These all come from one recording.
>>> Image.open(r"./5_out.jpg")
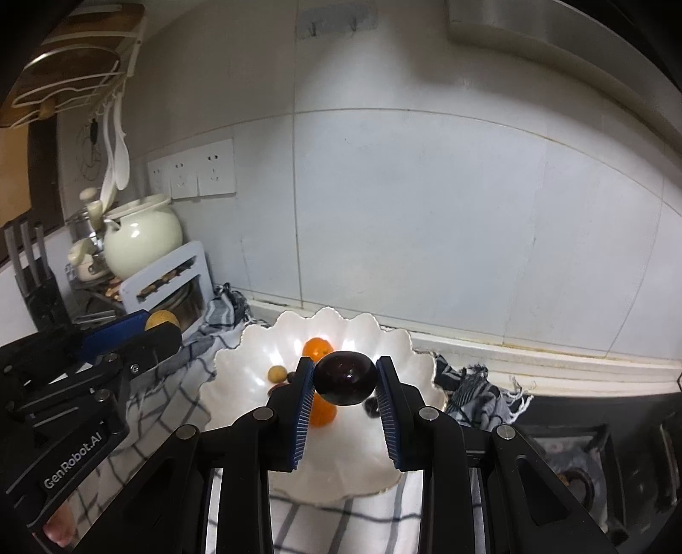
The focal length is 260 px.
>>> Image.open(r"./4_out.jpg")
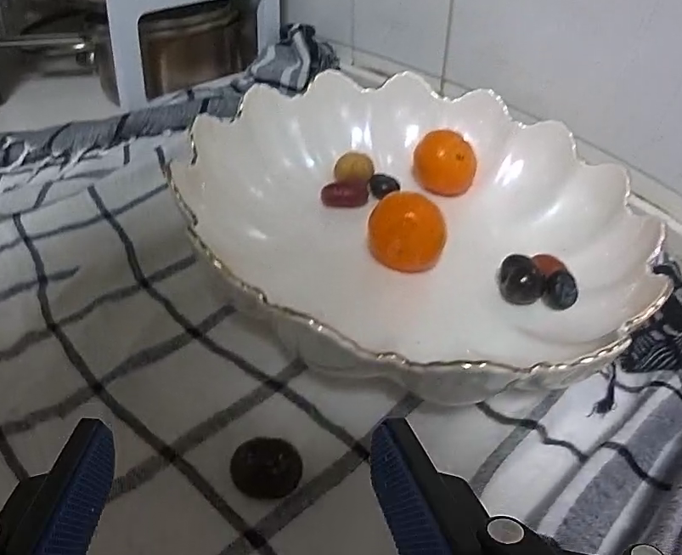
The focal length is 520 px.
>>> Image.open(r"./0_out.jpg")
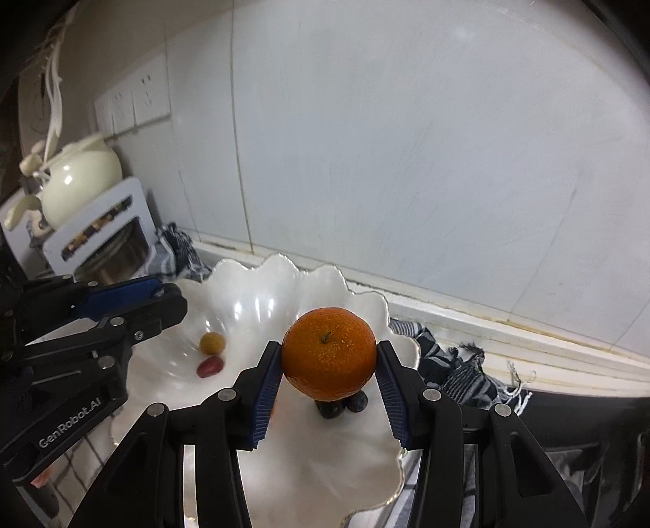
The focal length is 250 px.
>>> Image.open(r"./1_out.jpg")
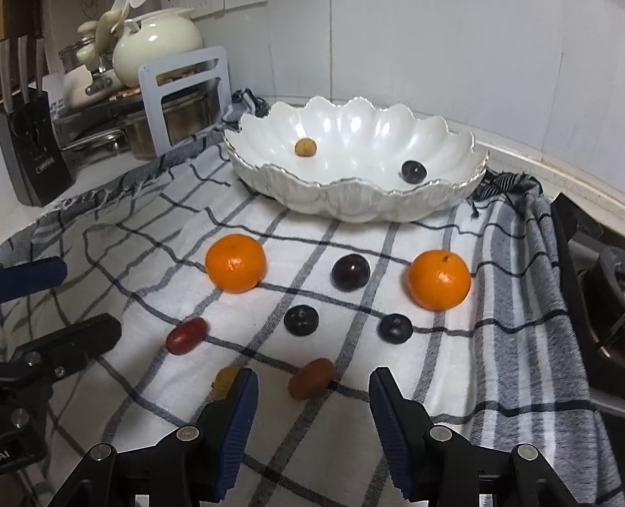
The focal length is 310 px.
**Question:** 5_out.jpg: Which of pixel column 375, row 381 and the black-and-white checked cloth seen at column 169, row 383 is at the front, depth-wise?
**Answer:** Pixel column 375, row 381, it seems.

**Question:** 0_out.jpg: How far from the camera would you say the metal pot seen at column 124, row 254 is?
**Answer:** It's about 11.6 in away.

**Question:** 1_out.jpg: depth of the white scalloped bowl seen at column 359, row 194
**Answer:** The depth is 8.4 in.

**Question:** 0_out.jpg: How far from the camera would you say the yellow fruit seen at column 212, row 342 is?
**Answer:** Around 9.5 in.

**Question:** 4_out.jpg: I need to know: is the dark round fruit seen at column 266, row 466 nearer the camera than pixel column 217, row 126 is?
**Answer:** Yes

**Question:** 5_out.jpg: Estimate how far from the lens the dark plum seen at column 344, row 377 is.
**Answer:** I'd say 4.1 in.

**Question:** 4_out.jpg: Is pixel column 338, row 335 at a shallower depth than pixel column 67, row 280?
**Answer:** Yes

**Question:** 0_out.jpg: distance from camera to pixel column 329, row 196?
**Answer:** Estimated at 9.2 in.

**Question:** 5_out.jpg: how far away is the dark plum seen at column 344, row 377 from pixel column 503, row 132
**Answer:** Just about 12.4 in.

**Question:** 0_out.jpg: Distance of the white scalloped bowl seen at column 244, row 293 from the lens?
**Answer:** Its depth is about 10.7 in.

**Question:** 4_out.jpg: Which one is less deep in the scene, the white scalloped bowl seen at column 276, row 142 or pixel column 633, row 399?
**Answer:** Pixel column 633, row 399 is in front.

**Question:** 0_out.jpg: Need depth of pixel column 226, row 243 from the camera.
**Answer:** 13.1 in.

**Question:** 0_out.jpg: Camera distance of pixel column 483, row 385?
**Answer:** It's about 7.6 in away.

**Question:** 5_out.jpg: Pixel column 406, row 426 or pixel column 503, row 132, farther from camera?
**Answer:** The farther one is pixel column 503, row 132.

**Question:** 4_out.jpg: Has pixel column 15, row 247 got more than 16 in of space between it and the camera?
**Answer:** No

